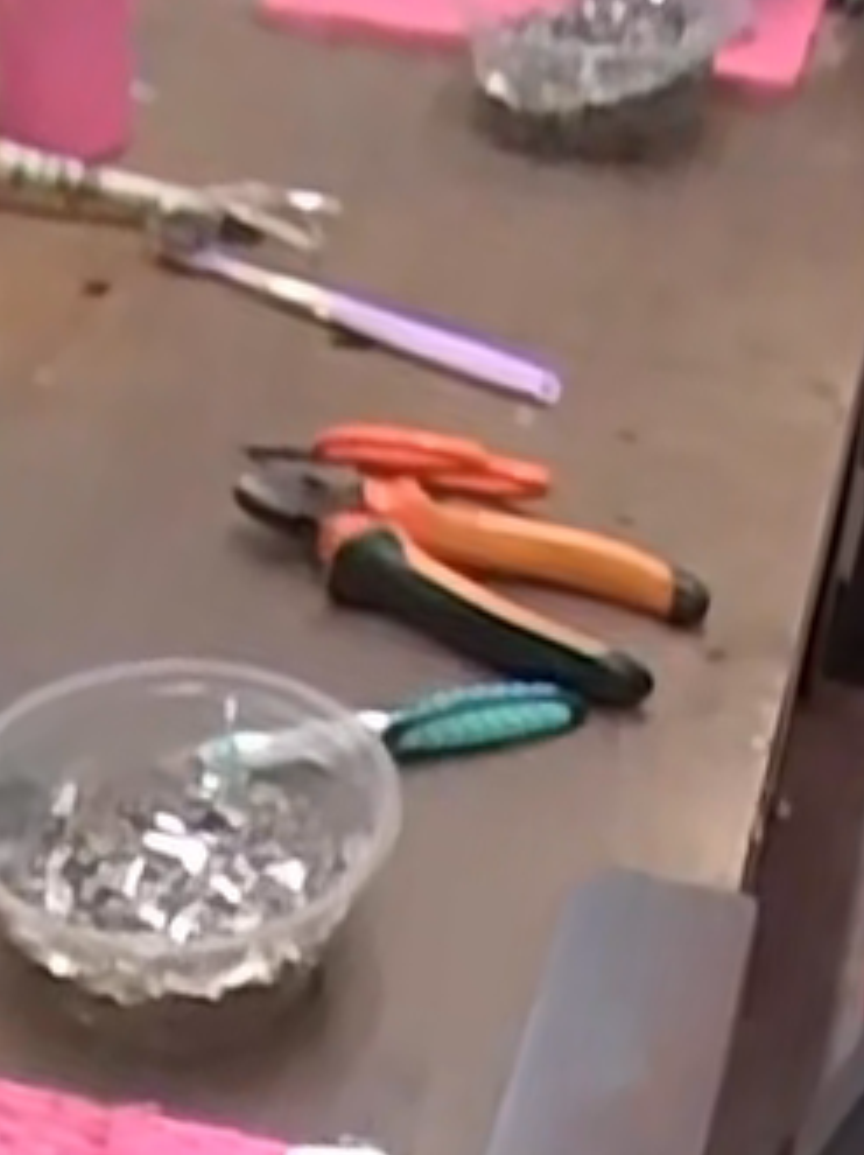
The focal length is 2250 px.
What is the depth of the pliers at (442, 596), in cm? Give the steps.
Opposite edges: (236, 477), (693, 629)
Real size across the line of sight ≈ 15.1 cm
Size in the image = √((693 - 236)² + (629 - 477)²) = 482 px
Distance from the camera = focal length × real size / size in the image = 2250 × 15.1 / 482 = 70.5 cm
